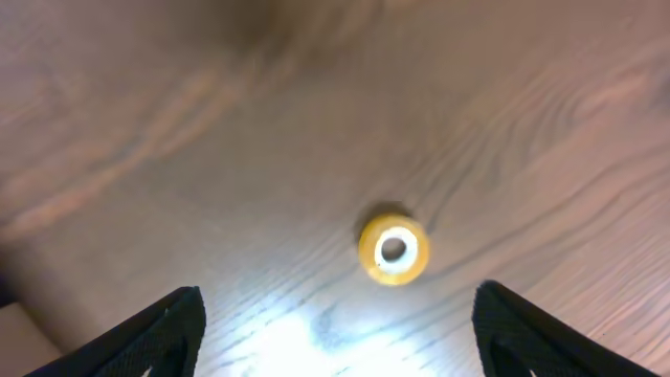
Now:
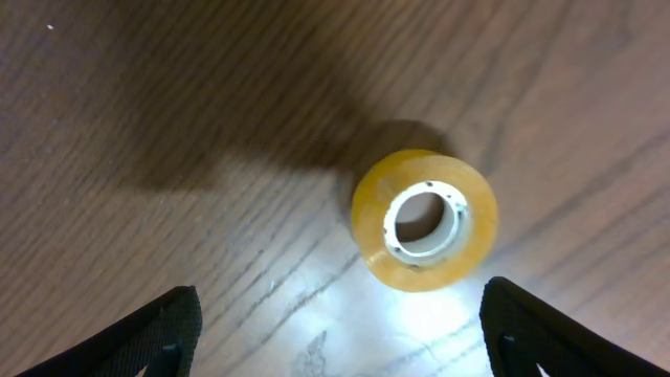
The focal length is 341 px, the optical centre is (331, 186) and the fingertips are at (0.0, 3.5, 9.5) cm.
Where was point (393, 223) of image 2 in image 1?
[380, 250]
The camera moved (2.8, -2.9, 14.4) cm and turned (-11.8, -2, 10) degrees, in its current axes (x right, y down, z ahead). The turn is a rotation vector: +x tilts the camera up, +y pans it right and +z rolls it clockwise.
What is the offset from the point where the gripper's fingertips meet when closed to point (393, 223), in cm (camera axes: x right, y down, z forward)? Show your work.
Same point in image 1: (380, 250)
Lens distortion: small
Corrected for the turn = (380, 250) rotated by (11.8, 2, -10) degrees = (396, 169)
Shift in y = 169 − 223 = -54 px
Pixels from centre = 169 − 186 = -17 px
Depth = (focal length × move down − pixels from centre × move ahead) ÷ shift = (341 × (-2.9) − (-17) × 14.4) ÷ (-54) = (-988.9 − (-244.8)) ÷ (-54) = -744.1 ÷ (-54) = 13.8 cm
Right of the camera = (x − centre x) × depth ÷ focal length = (393 − 331) × 13.8 ÷ 341 = 2.5 cm
Down from the camera = (y − centre y) × depth ÷ focal length = (223 − 186) × 13.8 ÷ 341 = 1.5 cm
Offset = (right, down, depth) − fingertips = (2.5, 1.5, 13.8) − (0.0, 3.5, 9.5) = (2.5, -2.0, 4.3) cm
Between the fingers? no
